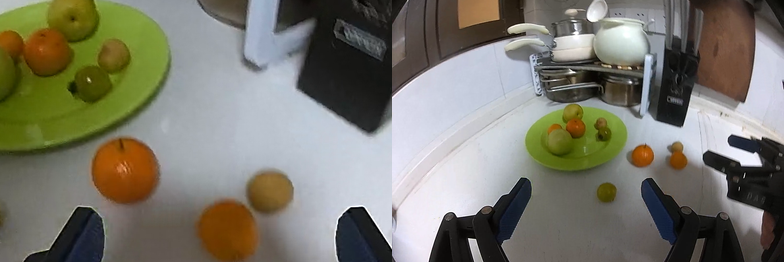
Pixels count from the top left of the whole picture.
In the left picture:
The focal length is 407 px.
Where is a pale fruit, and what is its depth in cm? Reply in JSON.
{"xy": [271, 191], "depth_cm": 23.6}
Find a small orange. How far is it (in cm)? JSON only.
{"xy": [228, 230], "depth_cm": 20.9}
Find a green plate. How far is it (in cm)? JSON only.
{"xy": [122, 103], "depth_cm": 29.3}
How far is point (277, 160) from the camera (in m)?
0.285
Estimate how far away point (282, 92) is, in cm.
34.6
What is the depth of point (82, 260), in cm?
9.3
